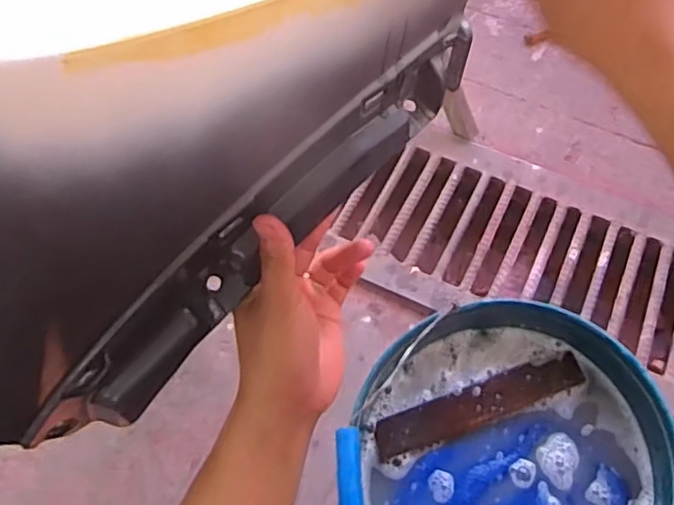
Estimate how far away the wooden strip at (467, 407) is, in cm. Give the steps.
Endpoints: (374, 446), (579, 367)
Physical size ~ 22.8 cm
Apparent size = sqrt((579 - 374)**2 + (446 - 367)**2) = 220 px
Focal length ~ 630 px
Distance from the camera = focal length * physical size / apparent size = 630 * 22.8 / 220 = 65.3 cm
